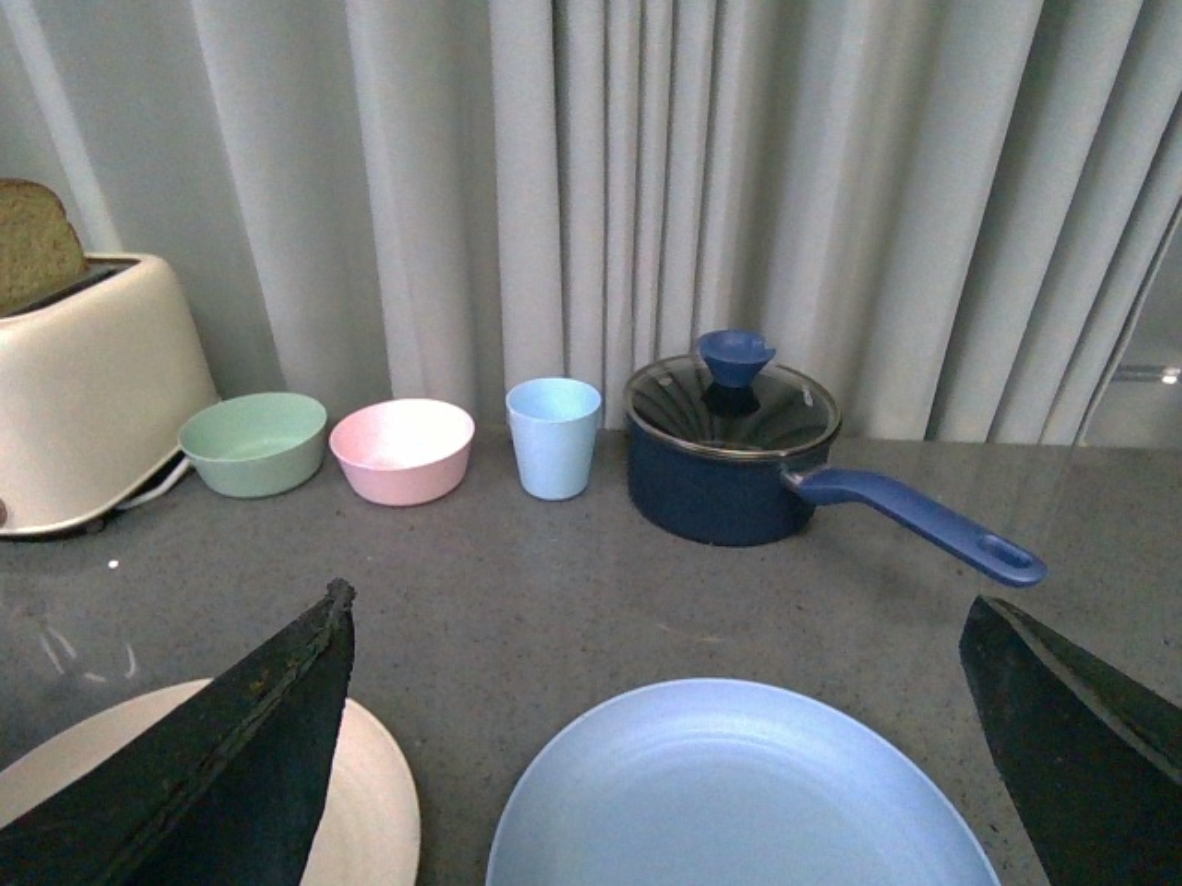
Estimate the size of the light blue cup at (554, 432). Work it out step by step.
True size ≈ 10.4 cm
Opposite edges: (554, 379), (554, 499)
Size in the image = 499 - 379 = 120 px
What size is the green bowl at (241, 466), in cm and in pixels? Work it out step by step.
True size ≈ 11.6 cm
Opposite edges: (181, 445), (324, 445)
Size in the image = 324 - 181 = 143 px
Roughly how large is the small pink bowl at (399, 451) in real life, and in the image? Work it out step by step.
True size ≈ 11.4 cm
Opposite edges: (333, 452), (470, 452)
Size in the image = 470 - 333 = 137 px
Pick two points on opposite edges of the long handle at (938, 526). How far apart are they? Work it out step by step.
True size ≈ 16.0 cm
Opposite edges: (808, 472), (1046, 572)
Size in the image = √((1046 - 808)² + (572 - 472)²) = 258 px
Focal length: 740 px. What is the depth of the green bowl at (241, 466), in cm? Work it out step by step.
Depth = focal length × true size / size in the image = 740 × 11.6 / 143 = 60.0 cm
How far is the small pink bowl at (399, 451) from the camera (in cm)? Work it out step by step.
Depth = focal length × true size / size in the image = 740 × 11.4 / 137 = 61.6 cm
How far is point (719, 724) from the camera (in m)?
0.396
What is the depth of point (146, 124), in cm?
60.0
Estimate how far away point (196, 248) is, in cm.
66.4
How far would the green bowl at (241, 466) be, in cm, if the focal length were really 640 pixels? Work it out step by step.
Depth = focal length × true size / size in the image = 640 × 11.6 / 143 = 51.9 cm
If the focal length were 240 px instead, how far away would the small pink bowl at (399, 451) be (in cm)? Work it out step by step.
Depth = focal length × true size / size in the image = 240 × 11.4 / 137 = 20.0 cm
